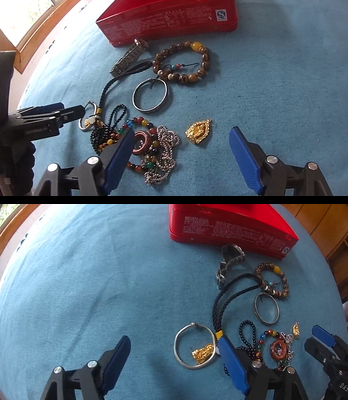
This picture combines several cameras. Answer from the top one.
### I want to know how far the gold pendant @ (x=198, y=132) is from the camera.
roughly 14.7 cm

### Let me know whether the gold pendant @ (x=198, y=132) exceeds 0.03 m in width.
no

